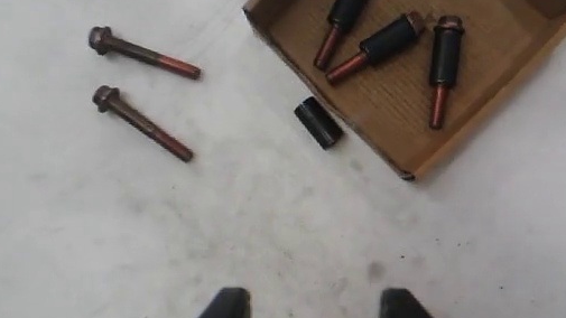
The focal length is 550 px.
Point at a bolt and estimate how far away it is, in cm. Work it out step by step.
Location: (107, 97)
Endpoints: (95, 92), (188, 148)
Size in the image = sqrt((188 - 95)**2 + (148 - 92)**2) = 109 px
True size ~ 7.0 cm
Depth = focal length * true size / size in the image = 550 * 7.0 / 109 = 35.3 cm
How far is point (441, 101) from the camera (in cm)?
36.2
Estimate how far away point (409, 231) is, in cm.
37.2
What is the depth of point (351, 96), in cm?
37.4
